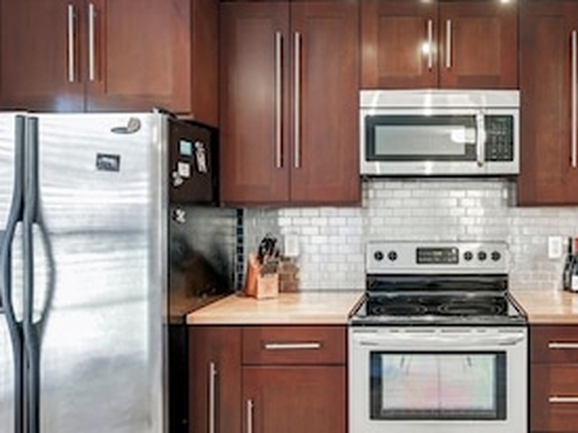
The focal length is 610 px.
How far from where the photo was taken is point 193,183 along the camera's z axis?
9.53ft

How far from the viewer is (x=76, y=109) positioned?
303 centimetres

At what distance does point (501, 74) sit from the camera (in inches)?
112

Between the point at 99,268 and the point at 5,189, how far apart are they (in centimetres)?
49

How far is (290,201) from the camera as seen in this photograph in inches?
123

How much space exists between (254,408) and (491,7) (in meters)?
2.20

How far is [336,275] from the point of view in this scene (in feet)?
11.1

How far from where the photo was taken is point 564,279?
10.0 feet

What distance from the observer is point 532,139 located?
9.27 ft

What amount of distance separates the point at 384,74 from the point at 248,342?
1.43 m

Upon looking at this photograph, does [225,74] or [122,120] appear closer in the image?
[122,120]

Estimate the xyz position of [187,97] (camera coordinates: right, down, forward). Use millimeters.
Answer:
(-418, -531, 2881)

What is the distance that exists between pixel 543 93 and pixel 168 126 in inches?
68.4

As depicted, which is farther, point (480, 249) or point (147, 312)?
point (480, 249)

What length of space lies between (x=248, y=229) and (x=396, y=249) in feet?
2.76

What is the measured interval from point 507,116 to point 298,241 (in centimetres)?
133

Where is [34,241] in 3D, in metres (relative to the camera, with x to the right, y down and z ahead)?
(-0.96, 0.10, 2.70)

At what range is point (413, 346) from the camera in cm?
260

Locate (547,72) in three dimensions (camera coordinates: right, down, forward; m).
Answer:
(1.27, -0.72, 2.80)

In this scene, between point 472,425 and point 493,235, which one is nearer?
point 472,425

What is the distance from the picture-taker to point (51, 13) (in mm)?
3040
